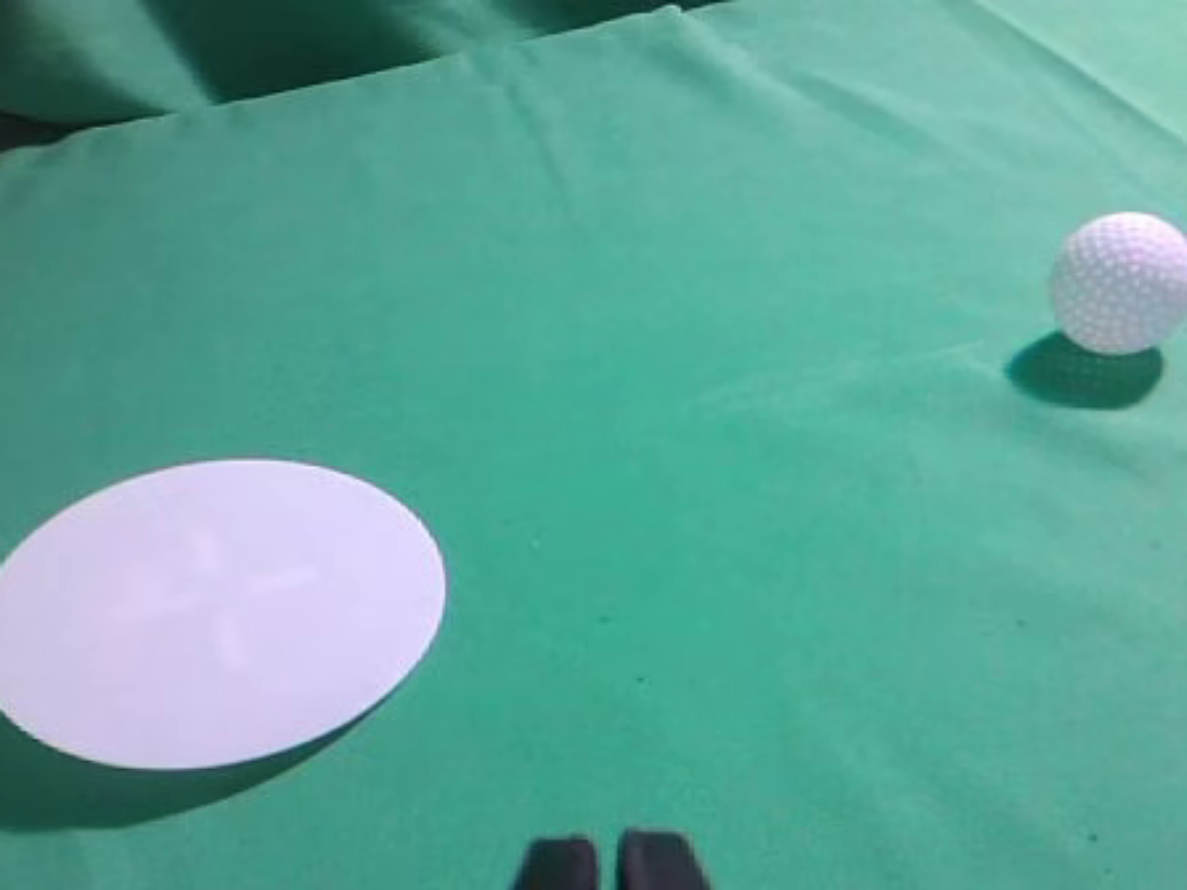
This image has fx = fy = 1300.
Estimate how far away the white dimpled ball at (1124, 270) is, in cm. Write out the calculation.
Actual span ≈ 3.9 cm
Endpoints: (1124, 213), (1124, 353)
Span in the image = 353 - 213 = 140 px
Depth = focal length × actual span / span in the image = 1300 × 3.9 / 140 = 36.2 cm
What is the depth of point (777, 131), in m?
0.55
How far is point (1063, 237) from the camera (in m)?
0.45
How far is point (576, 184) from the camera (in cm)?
53.8
